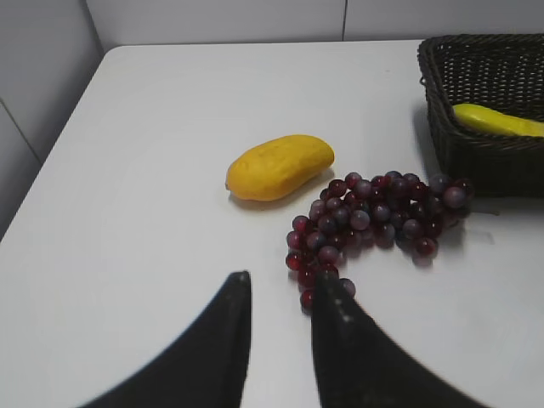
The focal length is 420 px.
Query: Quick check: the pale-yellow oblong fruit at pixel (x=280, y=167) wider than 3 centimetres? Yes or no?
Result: Yes.
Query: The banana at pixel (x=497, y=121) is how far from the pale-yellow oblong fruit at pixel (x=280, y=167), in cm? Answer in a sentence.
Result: Measured point to point, the pale-yellow oblong fruit at pixel (x=280, y=167) and the banana at pixel (x=497, y=121) are 24.9 centimetres apart.
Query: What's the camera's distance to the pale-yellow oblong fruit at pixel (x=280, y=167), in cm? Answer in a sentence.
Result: In camera coordinates, the pale-yellow oblong fruit at pixel (x=280, y=167) has a depth of 41.2 centimetres.
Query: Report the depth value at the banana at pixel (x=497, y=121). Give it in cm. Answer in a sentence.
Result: The distance from the camera to the banana at pixel (x=497, y=121) is 46.3 centimetres.
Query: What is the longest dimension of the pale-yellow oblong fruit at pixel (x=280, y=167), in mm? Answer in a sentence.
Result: The true length of the pale-yellow oblong fruit at pixel (x=280, y=167), not its pixel size, is 113 millimetres.
